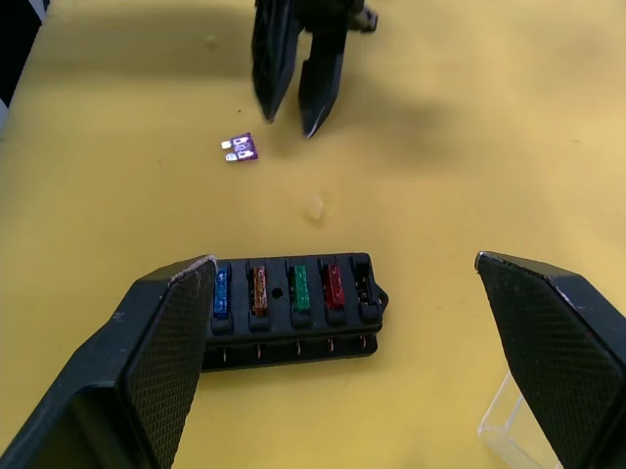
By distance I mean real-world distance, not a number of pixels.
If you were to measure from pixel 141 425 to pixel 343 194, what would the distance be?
174 millimetres

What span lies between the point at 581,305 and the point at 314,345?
0.12 m

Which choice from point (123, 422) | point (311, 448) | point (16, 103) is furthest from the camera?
point (16, 103)

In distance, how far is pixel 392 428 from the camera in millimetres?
165

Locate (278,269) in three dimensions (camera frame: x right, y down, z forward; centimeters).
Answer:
(-1.6, 1.6, 17.4)

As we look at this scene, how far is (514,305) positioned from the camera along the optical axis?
0.09 meters

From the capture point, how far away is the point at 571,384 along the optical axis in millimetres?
67

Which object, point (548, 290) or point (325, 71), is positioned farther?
point (325, 71)

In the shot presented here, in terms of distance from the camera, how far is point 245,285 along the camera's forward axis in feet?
0.56

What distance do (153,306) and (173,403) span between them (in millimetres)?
20

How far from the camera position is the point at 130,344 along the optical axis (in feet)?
0.20

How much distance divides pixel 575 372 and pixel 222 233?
0.17 meters

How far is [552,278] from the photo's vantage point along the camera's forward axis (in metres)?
0.07

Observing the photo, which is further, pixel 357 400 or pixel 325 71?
pixel 325 71

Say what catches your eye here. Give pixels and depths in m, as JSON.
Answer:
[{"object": "fuse box", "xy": [293, 307], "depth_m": 0.164}]

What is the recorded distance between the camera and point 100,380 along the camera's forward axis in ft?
0.18

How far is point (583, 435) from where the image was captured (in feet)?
0.21

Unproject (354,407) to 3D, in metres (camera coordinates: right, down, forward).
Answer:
(0.018, 0.077, 0.168)
